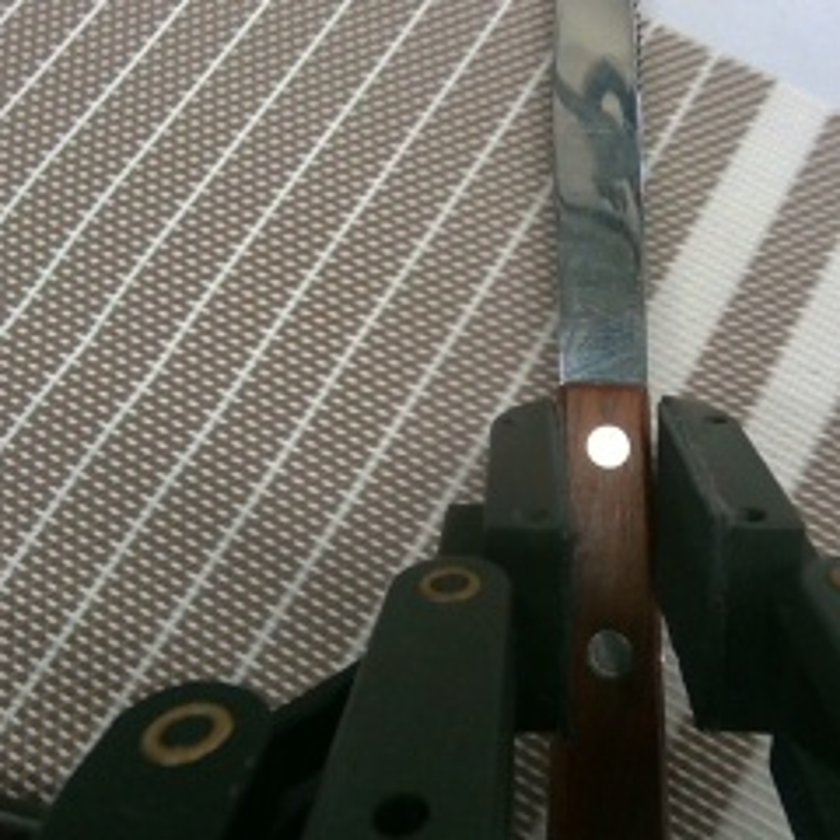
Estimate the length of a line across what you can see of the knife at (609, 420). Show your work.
Physical size ≈ 1.0 cm
Edges: (561, 420), (649, 420)
Apparent size = 649 − 561 = 88 px
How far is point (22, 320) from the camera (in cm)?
12.2
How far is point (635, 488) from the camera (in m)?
0.09
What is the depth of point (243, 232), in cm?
12.6
